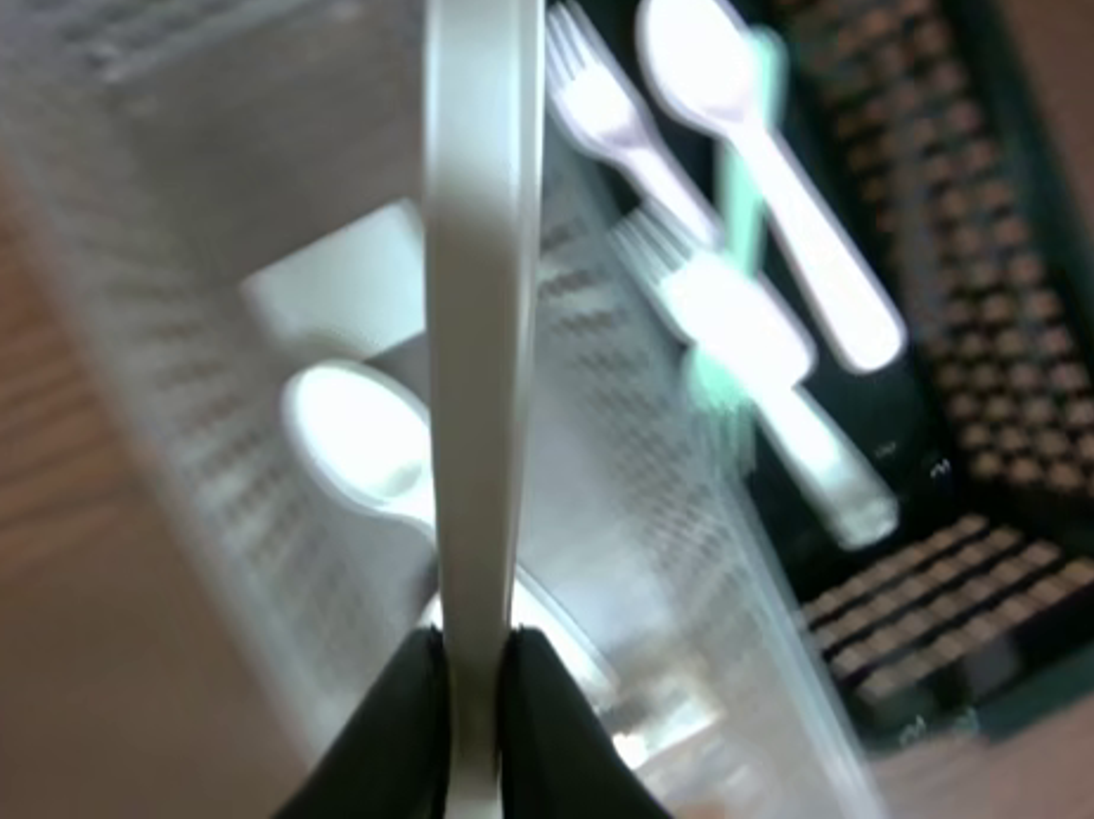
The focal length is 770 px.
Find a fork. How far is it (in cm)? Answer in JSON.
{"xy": [713, 306], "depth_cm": 27.0}
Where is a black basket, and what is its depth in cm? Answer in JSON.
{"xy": [976, 618], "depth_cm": 23.8}
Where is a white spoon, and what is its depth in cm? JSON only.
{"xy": [692, 36], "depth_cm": 25.3}
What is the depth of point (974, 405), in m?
0.273
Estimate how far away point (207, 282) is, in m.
0.270
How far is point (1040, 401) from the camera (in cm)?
24.4
